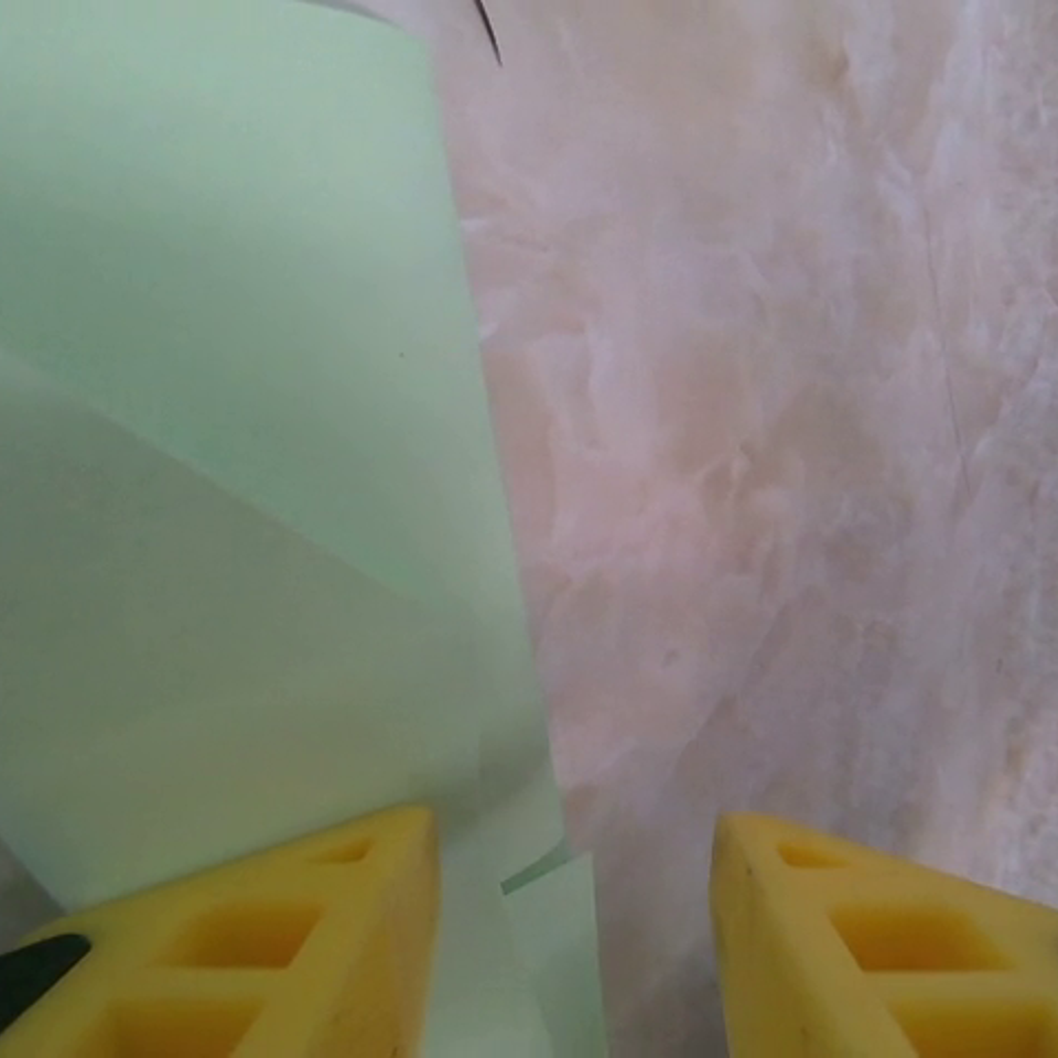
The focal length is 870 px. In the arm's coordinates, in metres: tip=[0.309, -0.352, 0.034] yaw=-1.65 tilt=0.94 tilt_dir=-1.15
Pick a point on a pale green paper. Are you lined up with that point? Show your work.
Pale green paper: pixel (168, 441)
Where the gripper would land if lowered vertically: (462, 812)
Gap right in the picture: about -0.035 m
Gap up in the picture: about 0.043 m
Picture right, in the arm's axes = (cos(yaw), sin(yaw)) = (cos(-1.65), sin(-1.65)) = (-0.079, -0.997)
Picture up, in the arm's axes = (-sin(yaw), cos(yaw)) = (0.997, -0.079)
Move = gap right * picture right + gap up * picture up = -0.035 * (-0.079, -0.997) + 0.043 * (0.997, -0.079) = (0.046, 0.031) m
Target = tip + move = (0.309, -0.352) + (0.046, 0.031) = (0.355, -0.321) m
Length of the move = sqrt(0.046^2 + 0.031^2) = 0.055 m
Lined up (within 0.02 m)? 0.055 >= 0.02, so no
